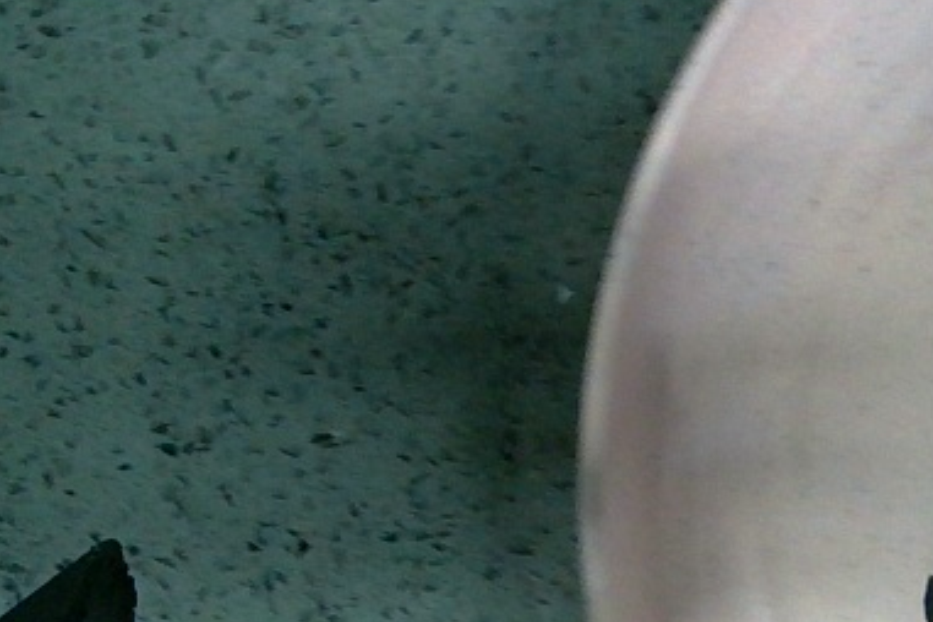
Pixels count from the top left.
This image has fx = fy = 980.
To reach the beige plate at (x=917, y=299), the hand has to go right.
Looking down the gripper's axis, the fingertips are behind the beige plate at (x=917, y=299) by 0.054m.
